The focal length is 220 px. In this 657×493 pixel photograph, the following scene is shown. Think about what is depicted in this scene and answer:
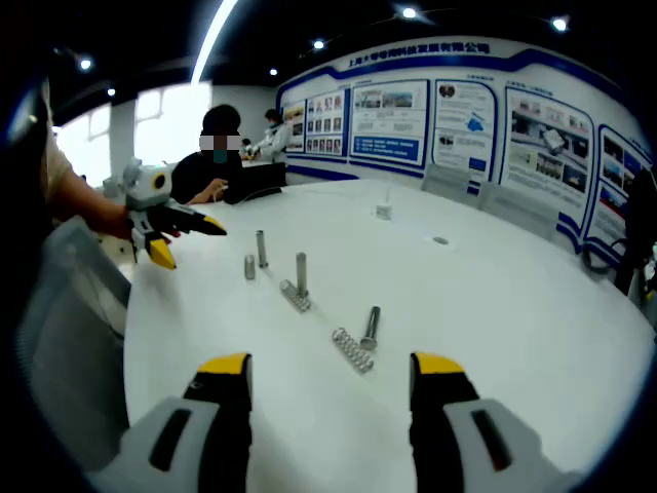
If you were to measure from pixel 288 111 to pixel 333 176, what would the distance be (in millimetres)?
1968

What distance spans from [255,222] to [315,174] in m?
3.371

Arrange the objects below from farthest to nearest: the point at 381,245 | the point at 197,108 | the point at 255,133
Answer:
the point at 255,133
the point at 197,108
the point at 381,245

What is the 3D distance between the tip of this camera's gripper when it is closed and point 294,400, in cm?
7.2

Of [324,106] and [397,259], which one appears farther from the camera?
[324,106]

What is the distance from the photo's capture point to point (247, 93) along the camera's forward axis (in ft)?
11.048

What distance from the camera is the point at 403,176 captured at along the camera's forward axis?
229.0 cm

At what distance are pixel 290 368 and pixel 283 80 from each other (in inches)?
204.86

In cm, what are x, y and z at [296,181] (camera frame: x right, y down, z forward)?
(-72.4, -146.7, 416.7)

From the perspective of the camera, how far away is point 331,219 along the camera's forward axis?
53.2cm

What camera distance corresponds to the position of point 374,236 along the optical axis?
44.8 centimetres

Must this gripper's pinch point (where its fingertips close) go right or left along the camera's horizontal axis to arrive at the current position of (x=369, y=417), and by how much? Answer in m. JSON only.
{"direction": "right", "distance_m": 0.025}

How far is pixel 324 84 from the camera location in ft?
8.910

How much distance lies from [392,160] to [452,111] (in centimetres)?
96.6

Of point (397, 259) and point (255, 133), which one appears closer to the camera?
point (397, 259)

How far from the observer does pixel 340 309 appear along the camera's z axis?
25.1 cm

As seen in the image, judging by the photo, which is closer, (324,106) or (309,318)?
(309,318)

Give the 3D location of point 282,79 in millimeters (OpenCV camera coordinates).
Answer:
(-1078, -3822, 3514)

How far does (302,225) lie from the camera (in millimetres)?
491

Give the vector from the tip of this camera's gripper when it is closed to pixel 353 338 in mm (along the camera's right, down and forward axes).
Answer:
(18, 26, 85)

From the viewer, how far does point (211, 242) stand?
396 mm

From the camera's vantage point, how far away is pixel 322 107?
114.98 inches

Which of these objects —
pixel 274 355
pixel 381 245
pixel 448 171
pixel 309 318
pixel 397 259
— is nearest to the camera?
pixel 274 355

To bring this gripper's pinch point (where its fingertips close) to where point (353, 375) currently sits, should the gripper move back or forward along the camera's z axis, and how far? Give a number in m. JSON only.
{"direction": "forward", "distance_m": 0.047}

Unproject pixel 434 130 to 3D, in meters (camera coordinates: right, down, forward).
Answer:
(1.061, -1.269, 1.789)

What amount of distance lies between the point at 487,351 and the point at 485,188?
904 millimetres

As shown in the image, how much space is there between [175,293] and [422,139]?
243.7 centimetres
